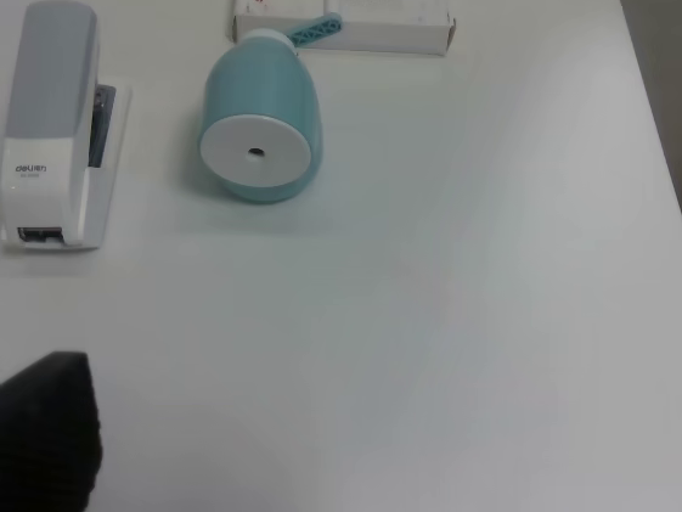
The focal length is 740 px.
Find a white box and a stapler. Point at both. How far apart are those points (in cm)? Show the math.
White box: at (390, 4), depth: about 52.6 cm
Stapler: at (66, 117), depth: about 39.7 cm
Gap in the image plane: about 19.8 cm
Depth gap = 52.6 - 39.7 = 12.9 cm
Distance = sqrt(gap in the image plane^2 + depth gap^2) = sqrt(19.8^2 + 12.9^2) = 23.6 cm
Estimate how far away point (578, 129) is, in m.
0.52
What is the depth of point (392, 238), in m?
0.45
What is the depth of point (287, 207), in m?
0.46
